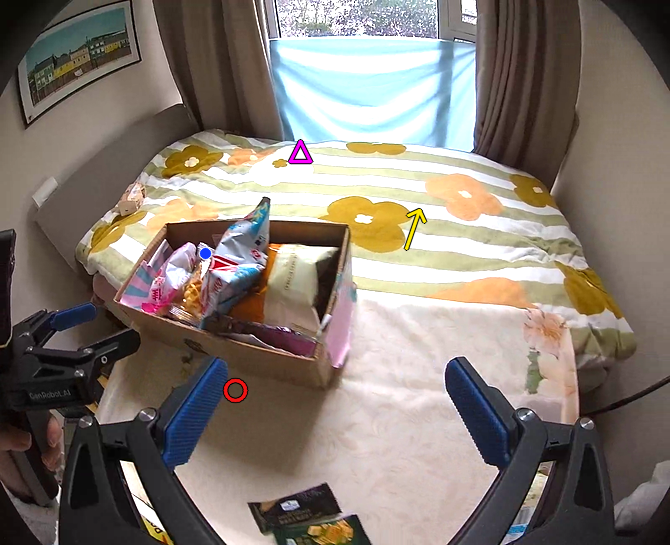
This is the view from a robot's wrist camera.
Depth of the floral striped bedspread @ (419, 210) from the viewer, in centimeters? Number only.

77.1

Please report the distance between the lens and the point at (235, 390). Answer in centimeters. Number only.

29.4

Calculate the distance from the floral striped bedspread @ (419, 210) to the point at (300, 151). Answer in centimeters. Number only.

61.5

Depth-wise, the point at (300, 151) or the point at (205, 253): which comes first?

point at (205, 253)

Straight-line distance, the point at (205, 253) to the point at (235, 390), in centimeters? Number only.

18.8

